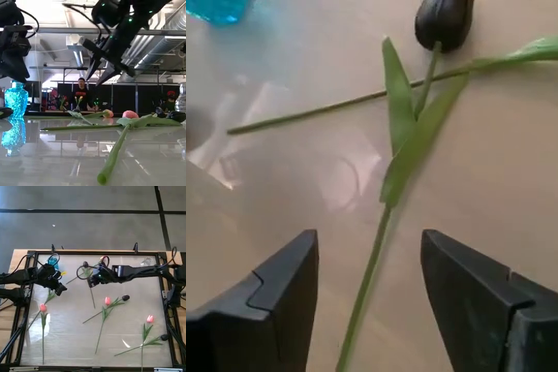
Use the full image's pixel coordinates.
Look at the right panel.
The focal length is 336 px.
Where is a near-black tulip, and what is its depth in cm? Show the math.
Pixel: (444, 21)
Endpoints: (414, 26), (470, 26)
Size in the image = 470 − 414 = 56 px
Actual size ≈ 3.5 cm
Distance = focal length × actual size / size in the image = 336 × 3.5 / 56 = 21.0 cm
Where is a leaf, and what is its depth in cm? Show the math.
Pixel: (406, 123)
Endpoints: (387, 97), (412, 94)
Size in the image = √((412 − 387)² + (97 − 94)²) = 25 px
Actual size ≈ 1.6 cm
Distance = focal length × actual size / size in the image = 336 × 1.6 / 25 = 21.5 cm
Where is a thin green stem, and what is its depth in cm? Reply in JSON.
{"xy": [364, 284], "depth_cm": 21.2}
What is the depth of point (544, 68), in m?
0.206
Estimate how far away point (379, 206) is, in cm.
22.1
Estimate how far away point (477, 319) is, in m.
0.071
